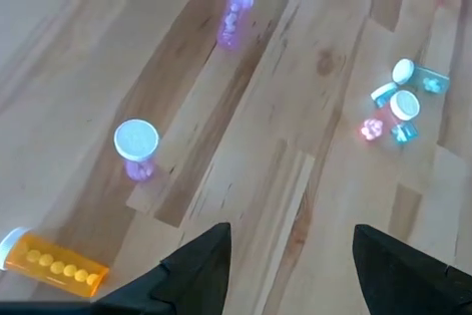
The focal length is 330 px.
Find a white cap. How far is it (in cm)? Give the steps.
Location: (136, 138)
Edges: (114, 140), (158, 140)
Size in pixels = 158 − 114 = 44 px
Real size ≈ 2.6 cm
Depth = focal length × real size ÷ size in pixels = 330 × 2.6 ÷ 44 = 19.5 cm
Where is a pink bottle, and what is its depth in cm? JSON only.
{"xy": [229, 24], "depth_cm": 31.9}
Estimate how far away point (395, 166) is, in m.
0.34
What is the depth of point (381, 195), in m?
0.33
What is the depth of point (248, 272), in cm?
26.3
